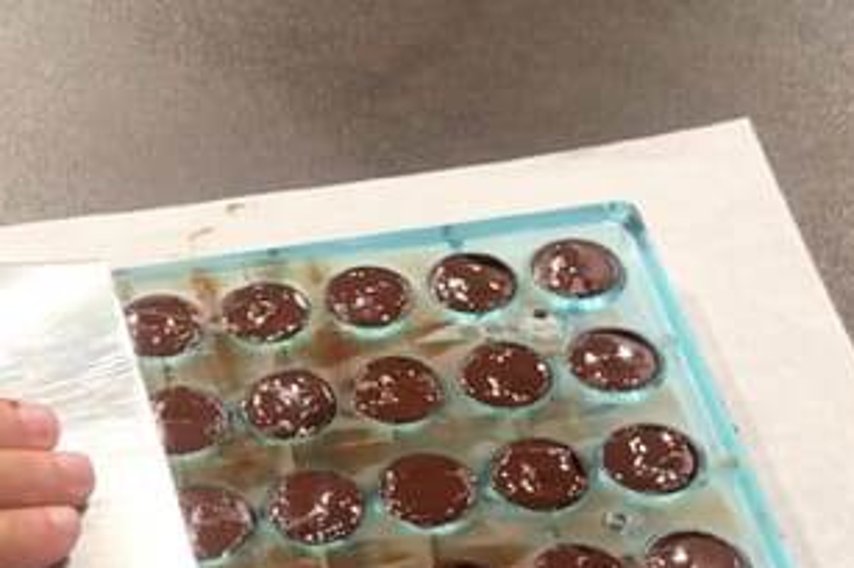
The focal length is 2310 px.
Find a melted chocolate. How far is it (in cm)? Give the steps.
Position in the image: (541, 474)
Endpoints: (493, 469), (588, 480)
Span in pixels = sqrt((588 - 493)^2 + (480 - 469)^2) = 96 px
Real span: about 2.5 cm
Distance from the camera = focal length * real span / span in pixels = 2310 * 2.5 / 96 = 60.2 cm
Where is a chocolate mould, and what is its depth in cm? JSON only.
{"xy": [379, 555], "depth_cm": 59.8}
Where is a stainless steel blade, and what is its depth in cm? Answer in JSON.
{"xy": [123, 524], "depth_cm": 56.2}
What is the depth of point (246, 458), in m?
0.62
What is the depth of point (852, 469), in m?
0.64
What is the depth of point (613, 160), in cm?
72.3
